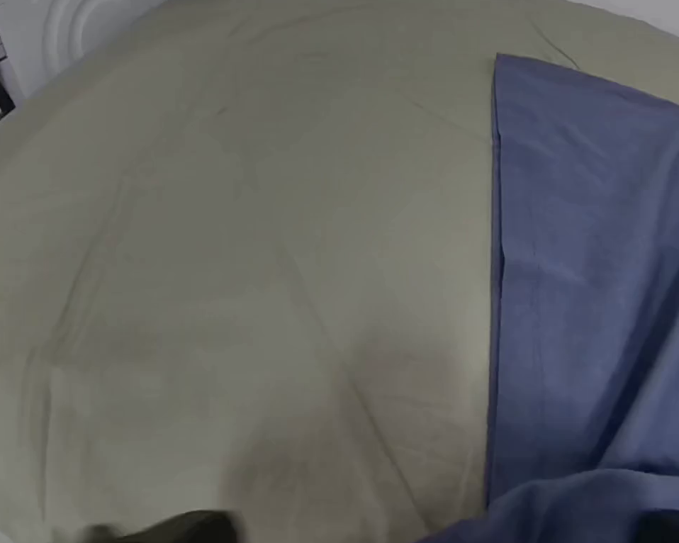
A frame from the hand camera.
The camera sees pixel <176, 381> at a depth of 18.1 centimetres.
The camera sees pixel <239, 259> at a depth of 22.4 centimetres.
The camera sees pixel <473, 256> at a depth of 20.7 centimetres.
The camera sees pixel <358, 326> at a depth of 18.8 centimetres.
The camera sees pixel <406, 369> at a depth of 17.1 centimetres.
